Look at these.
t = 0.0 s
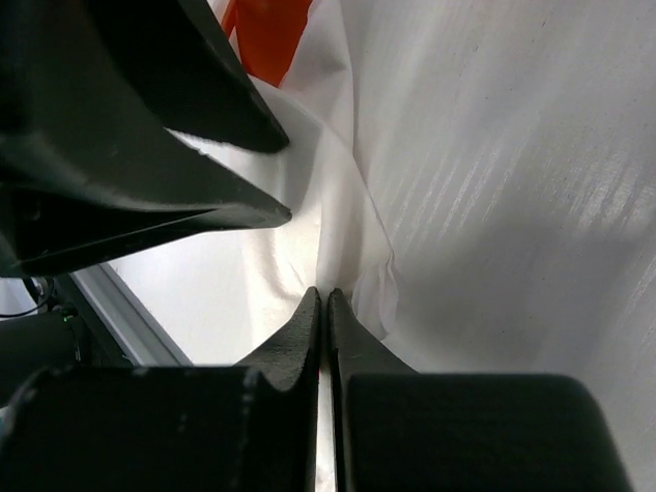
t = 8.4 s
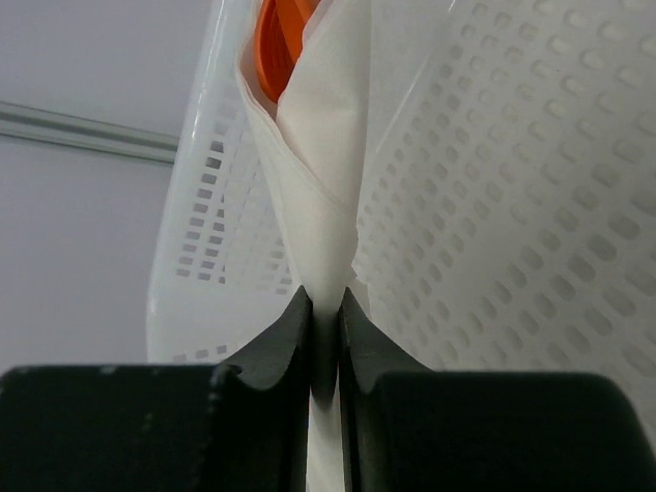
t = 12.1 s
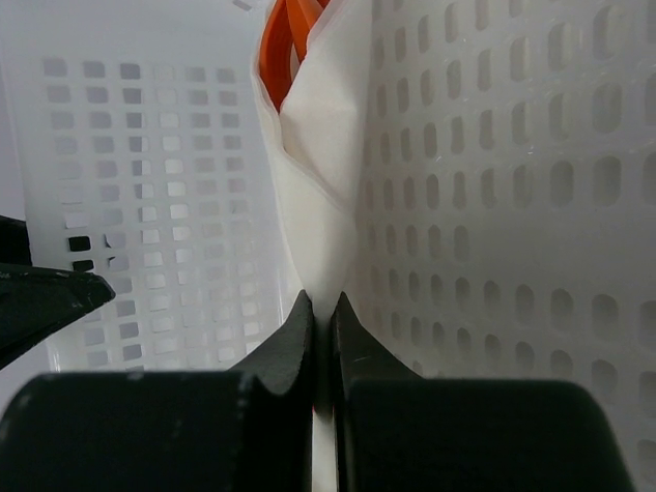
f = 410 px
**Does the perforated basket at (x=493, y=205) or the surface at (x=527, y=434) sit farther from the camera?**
The perforated basket at (x=493, y=205), it's more distant.

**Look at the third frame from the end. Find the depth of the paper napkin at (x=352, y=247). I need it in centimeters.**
That's 14 centimetres.

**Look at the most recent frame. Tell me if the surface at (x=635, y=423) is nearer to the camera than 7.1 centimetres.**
no

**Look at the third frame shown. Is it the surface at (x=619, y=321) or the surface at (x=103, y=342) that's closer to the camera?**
The surface at (x=619, y=321) is the nearer one.

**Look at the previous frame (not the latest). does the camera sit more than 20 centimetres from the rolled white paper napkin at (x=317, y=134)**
no

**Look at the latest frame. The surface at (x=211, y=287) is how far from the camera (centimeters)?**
Approximately 23 centimetres.

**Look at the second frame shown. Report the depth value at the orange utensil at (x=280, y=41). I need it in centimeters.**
Close to 13 centimetres.

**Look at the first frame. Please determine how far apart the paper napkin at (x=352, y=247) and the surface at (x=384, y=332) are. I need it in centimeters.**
Around 3 centimetres.

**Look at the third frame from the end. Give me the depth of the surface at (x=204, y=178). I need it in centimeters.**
Roughly 9 centimetres from the viewpoint.

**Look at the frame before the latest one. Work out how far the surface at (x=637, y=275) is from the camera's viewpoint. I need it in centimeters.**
Estimated at 13 centimetres.

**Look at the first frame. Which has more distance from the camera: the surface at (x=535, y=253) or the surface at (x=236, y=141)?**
The surface at (x=236, y=141) sits farther back.

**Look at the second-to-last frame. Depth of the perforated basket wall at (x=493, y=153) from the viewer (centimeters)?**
18 centimetres, roughly.

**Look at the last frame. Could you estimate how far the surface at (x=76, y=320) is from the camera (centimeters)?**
Depth: 17 centimetres.

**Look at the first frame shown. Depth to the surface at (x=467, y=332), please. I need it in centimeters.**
The depth is 13 centimetres.

